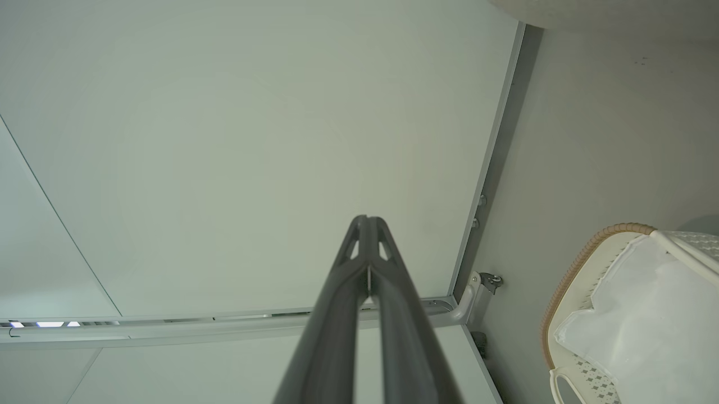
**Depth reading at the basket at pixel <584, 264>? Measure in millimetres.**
Around 380 mm.

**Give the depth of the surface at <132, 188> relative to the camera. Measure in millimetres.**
About 692 mm from the camera.

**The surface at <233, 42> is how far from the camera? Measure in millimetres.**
I'd estimate 564 mm.

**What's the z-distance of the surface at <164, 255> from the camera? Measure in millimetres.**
About 809 mm.

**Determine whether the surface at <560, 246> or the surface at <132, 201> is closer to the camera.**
That would be the surface at <560, 246>.

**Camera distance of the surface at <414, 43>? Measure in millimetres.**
About 593 mm from the camera.

